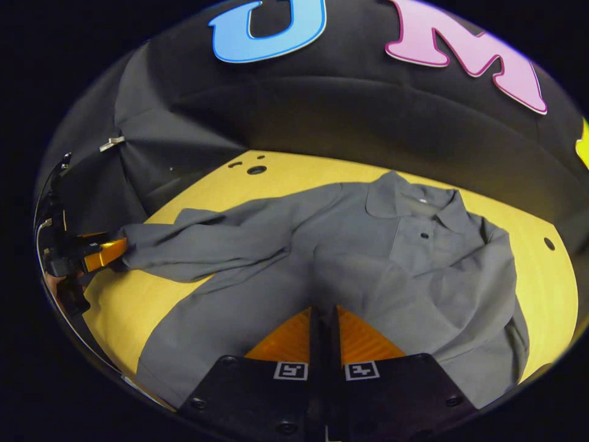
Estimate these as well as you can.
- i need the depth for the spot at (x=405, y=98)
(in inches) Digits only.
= 11
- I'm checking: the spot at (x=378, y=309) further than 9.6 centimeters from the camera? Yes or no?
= Yes
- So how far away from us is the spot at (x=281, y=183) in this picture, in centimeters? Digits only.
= 44
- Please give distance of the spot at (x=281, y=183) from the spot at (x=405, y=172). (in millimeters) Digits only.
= 315
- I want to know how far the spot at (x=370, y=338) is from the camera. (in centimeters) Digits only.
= 8
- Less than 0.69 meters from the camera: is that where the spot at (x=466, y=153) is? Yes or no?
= Yes
